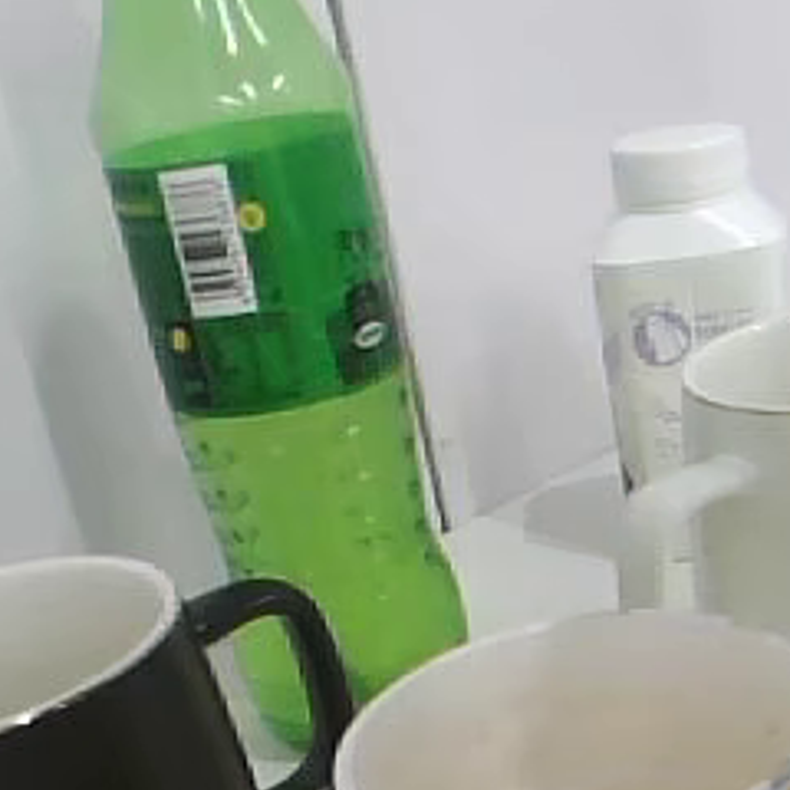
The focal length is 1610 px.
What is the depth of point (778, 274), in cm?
48.2
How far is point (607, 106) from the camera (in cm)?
58.6
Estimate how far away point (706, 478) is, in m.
0.351
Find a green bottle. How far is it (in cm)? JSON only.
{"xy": [228, 103], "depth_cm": 36.4}
